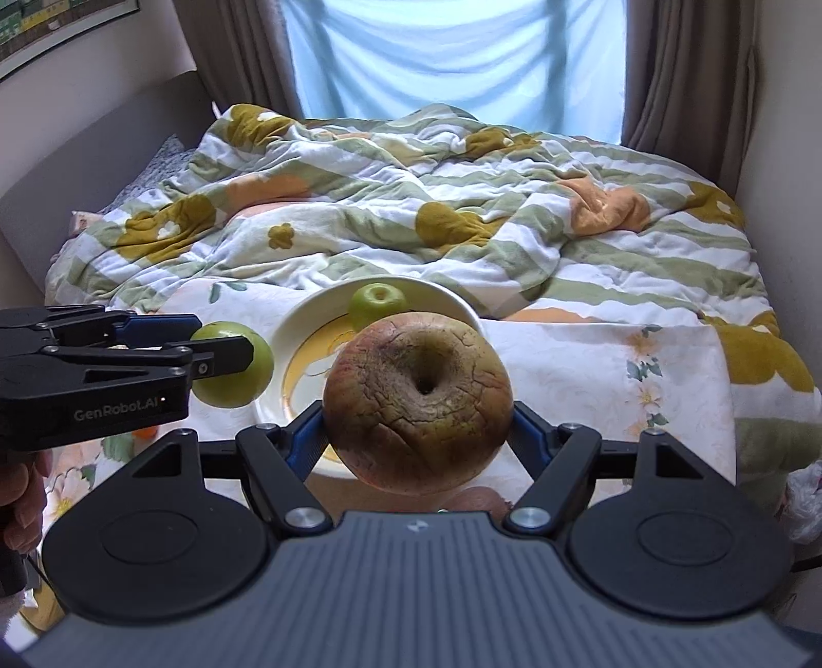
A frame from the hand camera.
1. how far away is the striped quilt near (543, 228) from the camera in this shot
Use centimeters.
66.2 cm, roughly.
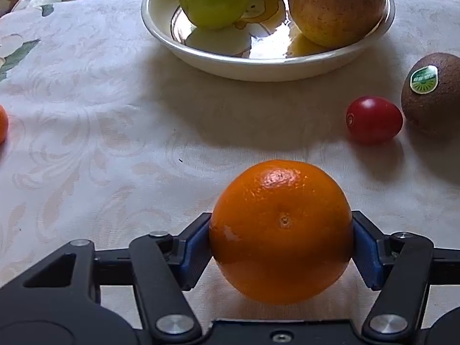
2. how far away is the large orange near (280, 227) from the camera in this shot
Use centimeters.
11.4 cm, roughly.
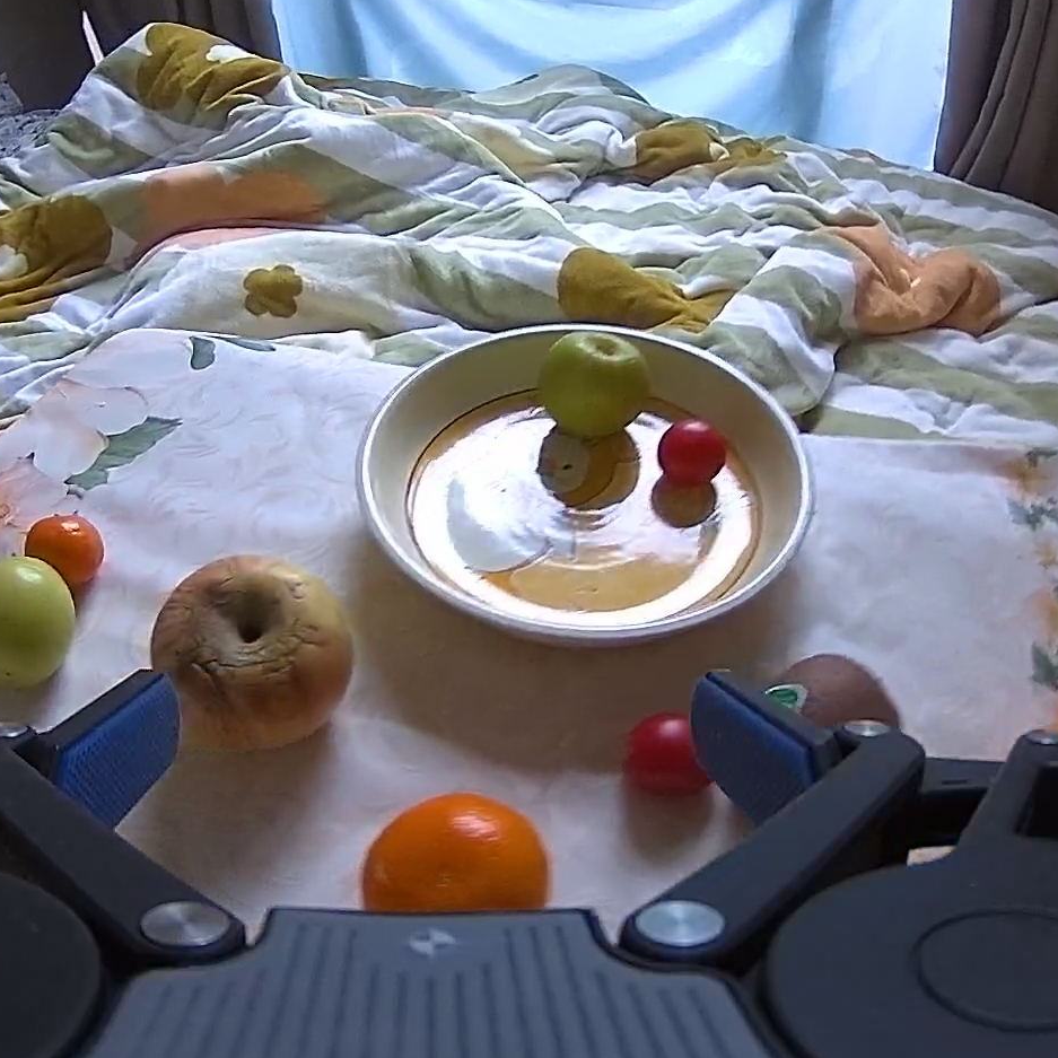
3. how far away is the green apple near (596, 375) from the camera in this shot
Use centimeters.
37.1 cm, roughly.
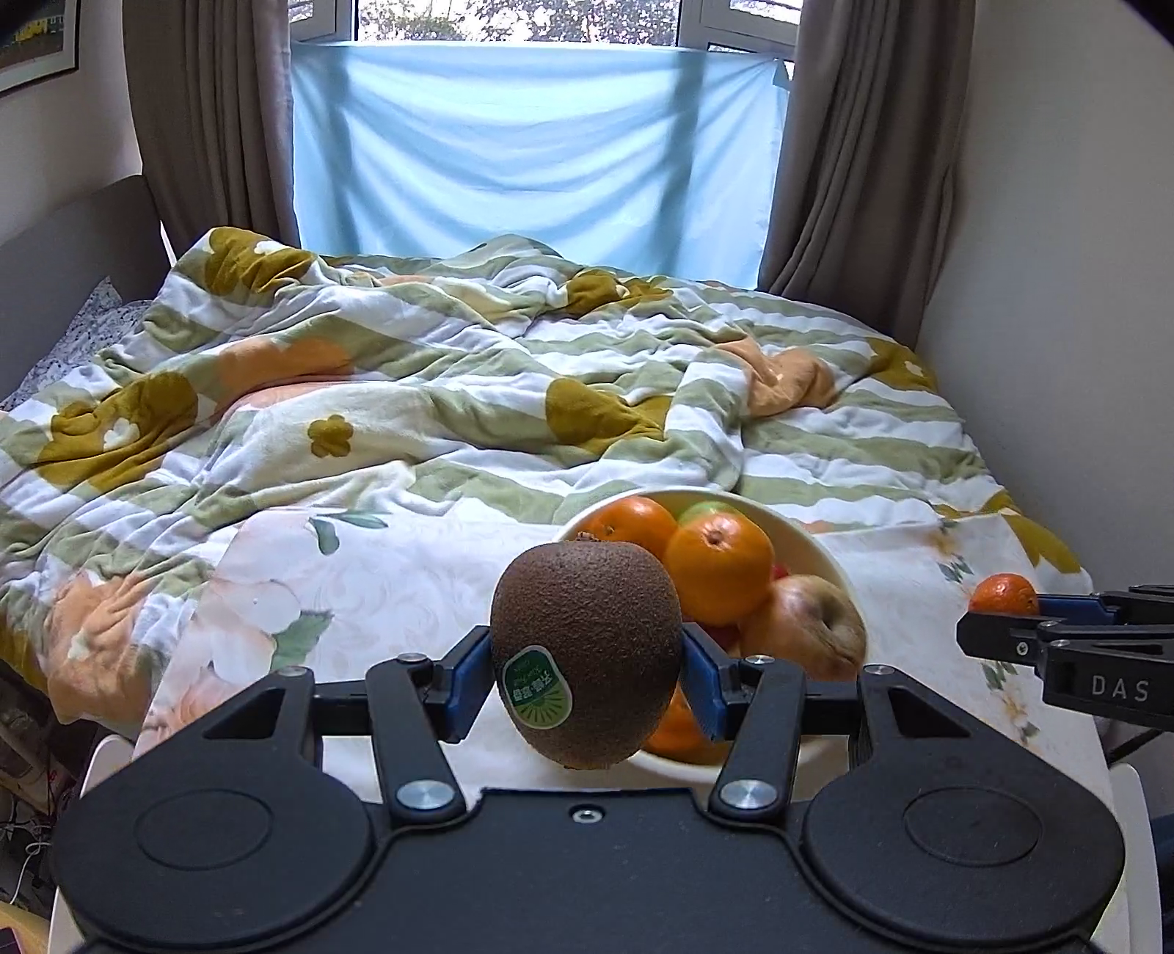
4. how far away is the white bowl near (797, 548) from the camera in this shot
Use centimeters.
33.5 cm, roughly.
